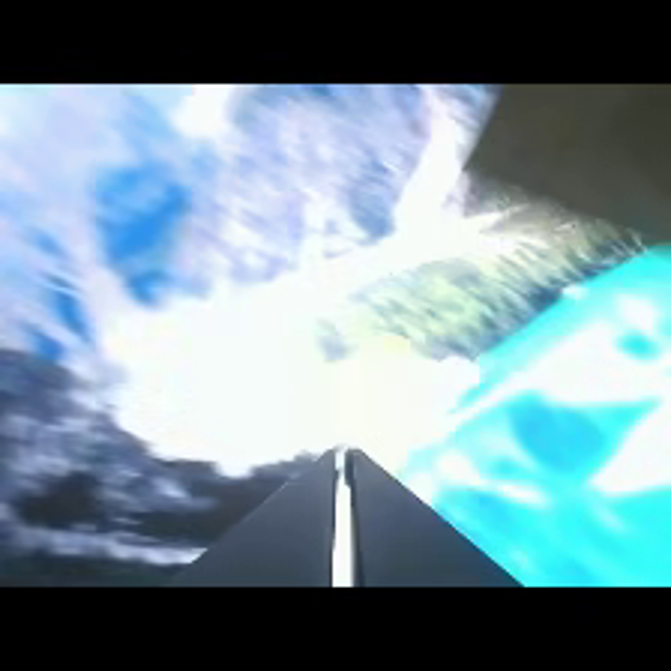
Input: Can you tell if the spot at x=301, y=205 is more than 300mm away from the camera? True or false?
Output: True.
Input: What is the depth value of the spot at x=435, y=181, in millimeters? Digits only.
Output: 506
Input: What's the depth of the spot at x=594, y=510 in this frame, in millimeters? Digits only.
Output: 408
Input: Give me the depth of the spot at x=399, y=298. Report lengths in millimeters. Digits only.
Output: 491
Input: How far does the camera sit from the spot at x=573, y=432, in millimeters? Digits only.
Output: 423
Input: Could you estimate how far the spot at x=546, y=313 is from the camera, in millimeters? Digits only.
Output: 452
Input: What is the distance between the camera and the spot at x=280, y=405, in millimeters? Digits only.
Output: 526
